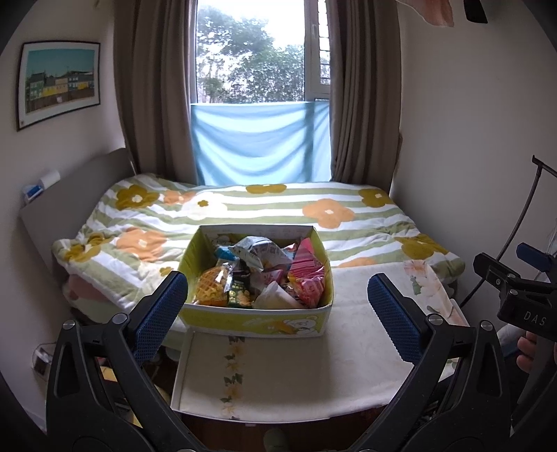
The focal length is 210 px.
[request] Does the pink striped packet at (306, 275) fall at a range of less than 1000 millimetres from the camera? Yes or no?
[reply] yes
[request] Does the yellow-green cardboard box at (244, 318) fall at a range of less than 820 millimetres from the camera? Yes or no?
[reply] yes
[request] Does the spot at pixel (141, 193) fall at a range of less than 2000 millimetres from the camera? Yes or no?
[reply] yes
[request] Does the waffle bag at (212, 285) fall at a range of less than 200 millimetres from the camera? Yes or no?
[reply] no
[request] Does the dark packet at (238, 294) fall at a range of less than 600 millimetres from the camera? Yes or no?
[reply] yes
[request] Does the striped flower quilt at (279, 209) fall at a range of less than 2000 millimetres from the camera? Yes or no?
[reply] yes
